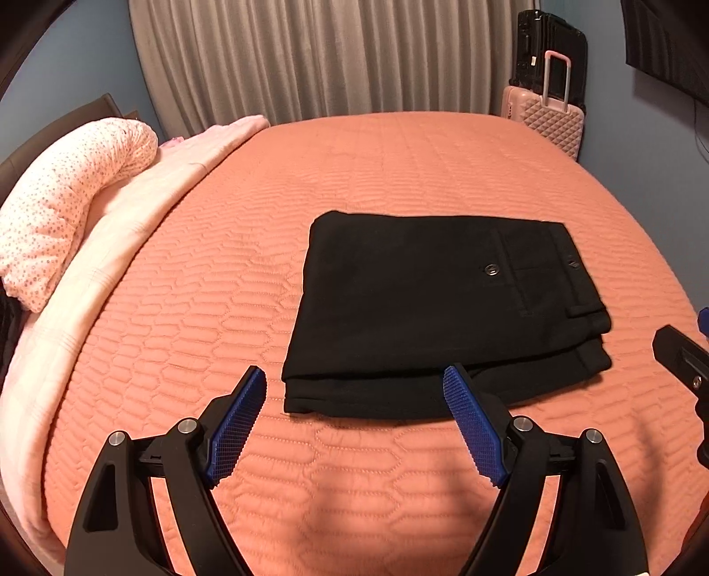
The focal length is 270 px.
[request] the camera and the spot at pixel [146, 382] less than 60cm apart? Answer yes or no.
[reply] yes
